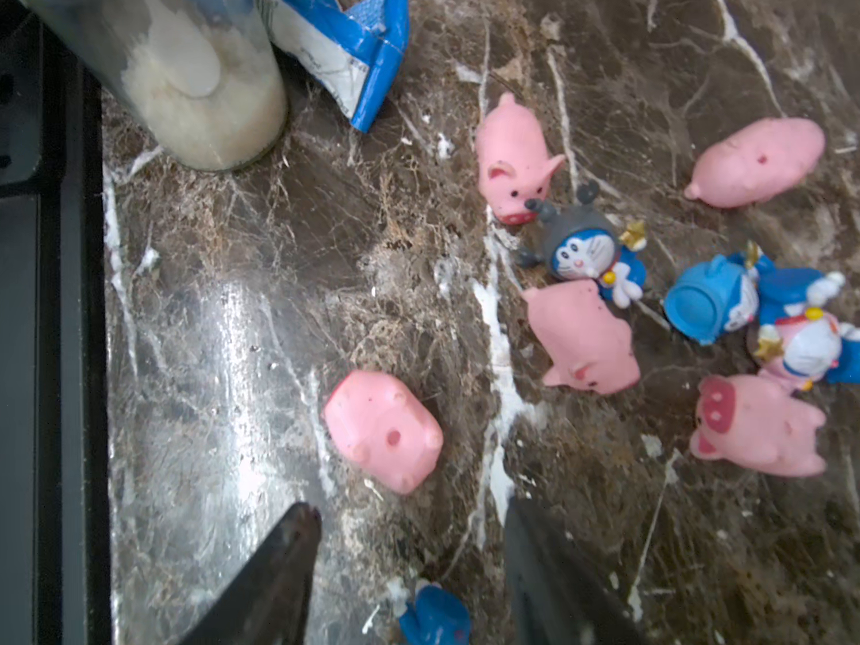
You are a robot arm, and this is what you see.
Which way should I push the figurines to get it farther from the blue figurine: right or left, from the camera's view? Answer: Right
If I tell the robot to shift its gripper rightward in the camera frame, will that help it reach the figurines? Answer: Yes
If the image is covered over from the top downward, is the figurines hidden before the blue figurine? Answer: Yes
